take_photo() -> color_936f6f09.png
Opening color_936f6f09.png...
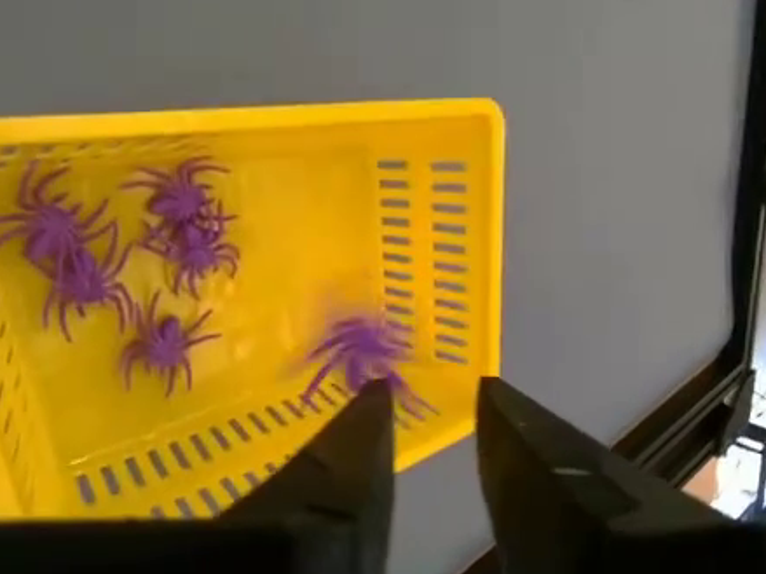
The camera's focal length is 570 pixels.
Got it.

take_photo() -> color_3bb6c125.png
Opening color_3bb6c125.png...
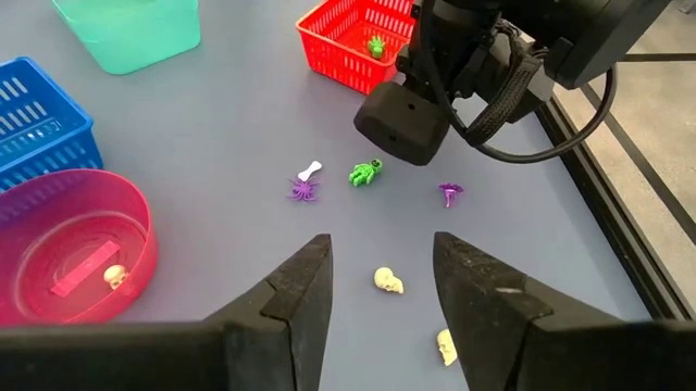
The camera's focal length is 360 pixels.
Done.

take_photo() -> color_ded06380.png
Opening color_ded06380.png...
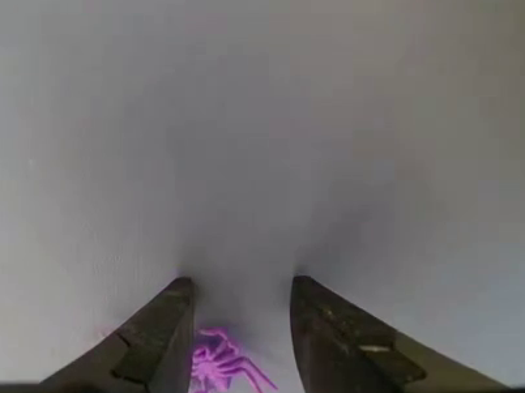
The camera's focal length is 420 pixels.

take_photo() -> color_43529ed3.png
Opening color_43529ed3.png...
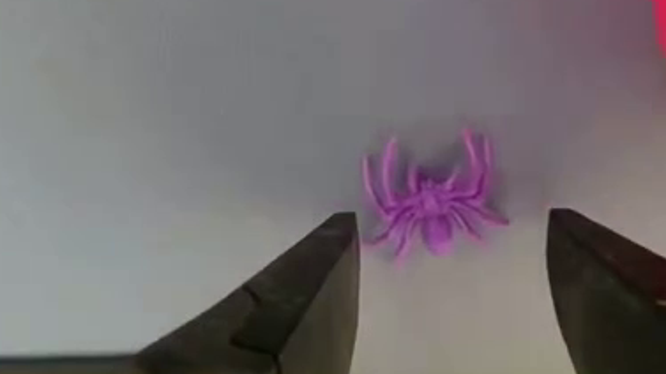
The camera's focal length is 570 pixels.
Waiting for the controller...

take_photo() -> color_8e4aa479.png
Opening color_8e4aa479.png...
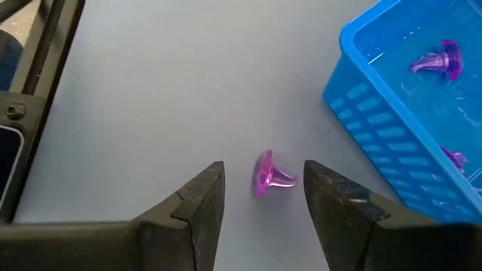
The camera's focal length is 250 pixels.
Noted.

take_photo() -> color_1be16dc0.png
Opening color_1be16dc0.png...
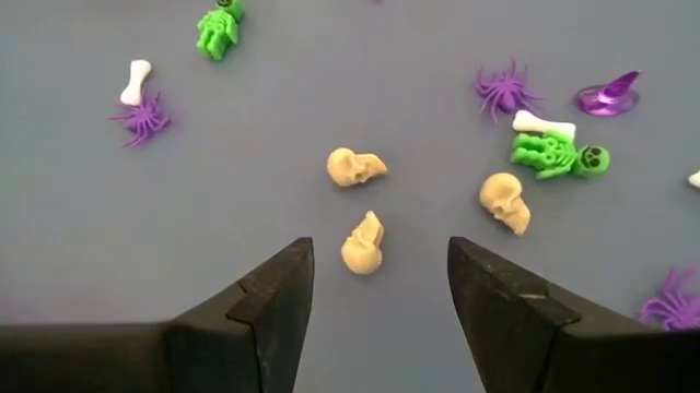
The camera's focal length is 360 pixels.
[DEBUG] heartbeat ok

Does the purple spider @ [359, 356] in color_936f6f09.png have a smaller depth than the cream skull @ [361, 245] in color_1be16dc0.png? No
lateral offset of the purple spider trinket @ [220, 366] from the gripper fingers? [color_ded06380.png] 0.6 centimetres to the left
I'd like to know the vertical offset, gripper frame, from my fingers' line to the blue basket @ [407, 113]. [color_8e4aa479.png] 3.4 centimetres up
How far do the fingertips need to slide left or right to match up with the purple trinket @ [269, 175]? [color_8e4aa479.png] 0.5 centimetres to the right
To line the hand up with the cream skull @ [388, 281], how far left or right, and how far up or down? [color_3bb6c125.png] 2.2 centimetres to the right; 10.4 centimetres down
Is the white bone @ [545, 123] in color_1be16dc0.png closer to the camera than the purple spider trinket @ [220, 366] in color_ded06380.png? No
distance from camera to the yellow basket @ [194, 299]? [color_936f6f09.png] 18.8 centimetres
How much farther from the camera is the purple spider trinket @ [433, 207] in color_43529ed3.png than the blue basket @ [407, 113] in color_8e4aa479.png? 3.5 centimetres
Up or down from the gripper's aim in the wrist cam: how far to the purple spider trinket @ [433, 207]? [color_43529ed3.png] 0.5 centimetres up
